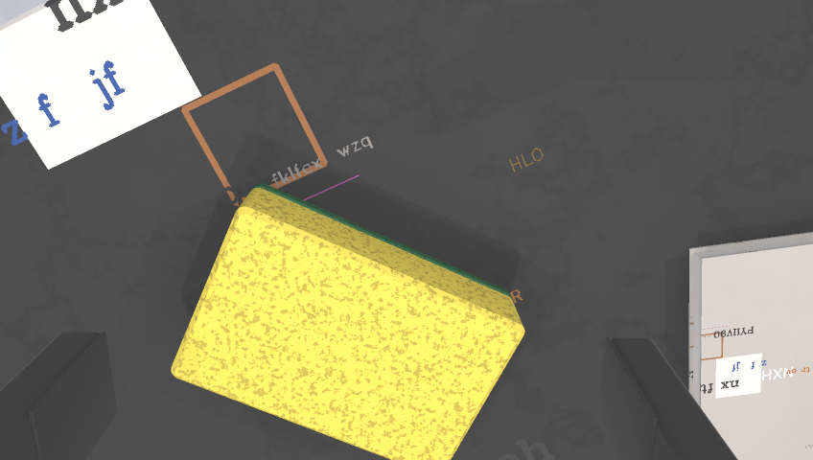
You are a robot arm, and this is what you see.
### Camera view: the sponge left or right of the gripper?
Left

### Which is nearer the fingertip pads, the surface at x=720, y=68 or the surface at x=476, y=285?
The surface at x=476, y=285

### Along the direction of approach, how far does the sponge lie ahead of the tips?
Approximately 3.9 inches

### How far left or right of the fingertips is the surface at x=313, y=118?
Left by 1.0 inches

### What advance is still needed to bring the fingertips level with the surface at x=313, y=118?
Approximately 5.3 inches

